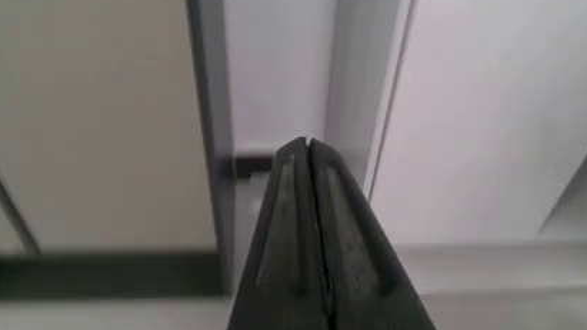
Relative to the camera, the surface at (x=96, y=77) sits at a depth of 413 millimetres.
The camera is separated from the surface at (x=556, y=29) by 420 millimetres.
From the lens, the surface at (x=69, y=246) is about 564 millimetres away.
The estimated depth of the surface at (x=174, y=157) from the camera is 483 millimetres.
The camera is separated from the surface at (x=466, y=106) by 470 millimetres.
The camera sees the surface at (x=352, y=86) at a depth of 573 millimetres.
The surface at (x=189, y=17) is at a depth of 385 millimetres.
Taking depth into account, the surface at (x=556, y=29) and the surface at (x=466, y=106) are 99 millimetres apart.
